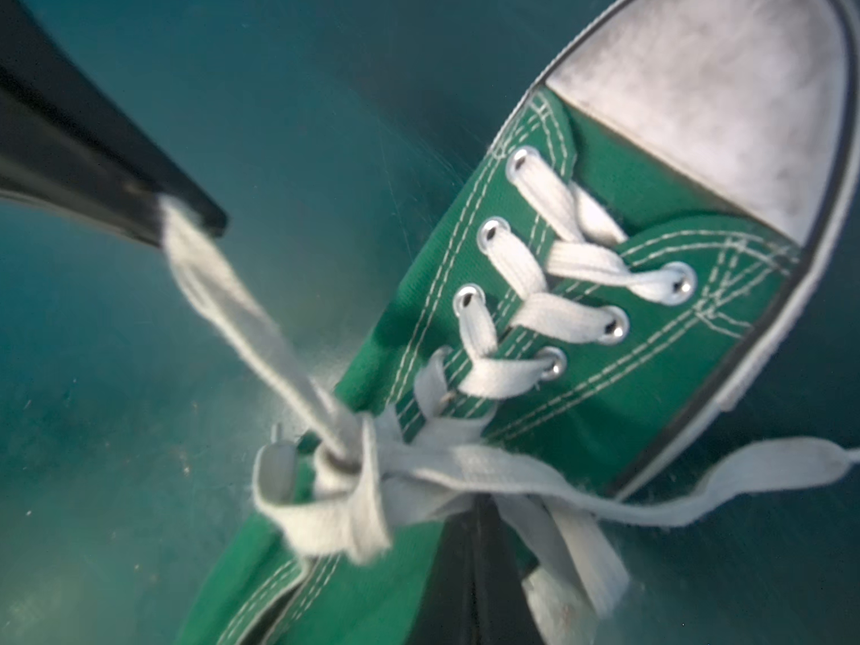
<question>Gripper aimed at the green sneaker, within 0.03 m?</question>
<answer>no</answer>
<question>What's the distance to the green sneaker from the camera position? Roughly is fine.</question>
<answer>approx. 0.08 m</answer>
